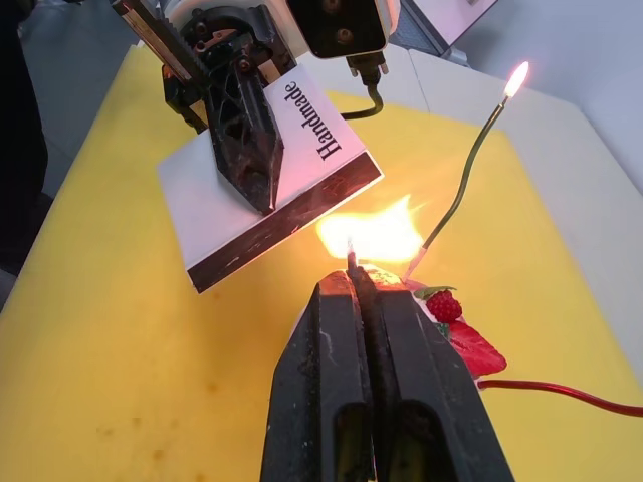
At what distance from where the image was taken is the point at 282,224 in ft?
0.472

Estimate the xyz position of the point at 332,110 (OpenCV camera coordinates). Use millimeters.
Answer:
(4, -52, 158)

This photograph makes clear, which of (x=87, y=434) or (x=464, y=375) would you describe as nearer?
(x=464, y=375)

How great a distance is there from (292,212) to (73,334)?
157mm

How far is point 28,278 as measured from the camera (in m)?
0.222

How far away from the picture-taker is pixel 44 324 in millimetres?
211

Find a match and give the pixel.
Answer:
[351, 259]

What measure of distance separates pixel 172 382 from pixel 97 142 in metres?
0.195

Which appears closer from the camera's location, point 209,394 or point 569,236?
point 209,394

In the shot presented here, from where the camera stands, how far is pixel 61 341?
21.0 centimetres

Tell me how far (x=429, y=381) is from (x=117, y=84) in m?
0.384

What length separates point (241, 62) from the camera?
0.164 meters

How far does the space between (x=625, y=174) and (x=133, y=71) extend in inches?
30.15

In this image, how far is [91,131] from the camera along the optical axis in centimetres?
30.4

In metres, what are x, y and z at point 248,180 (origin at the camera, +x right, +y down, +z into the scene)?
(-0.028, -0.022, 0.150)

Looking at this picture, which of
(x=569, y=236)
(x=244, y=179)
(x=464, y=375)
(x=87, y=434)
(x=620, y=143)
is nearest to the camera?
(x=464, y=375)

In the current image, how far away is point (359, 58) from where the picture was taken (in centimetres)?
19.9

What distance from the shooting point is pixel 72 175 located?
0.896 feet
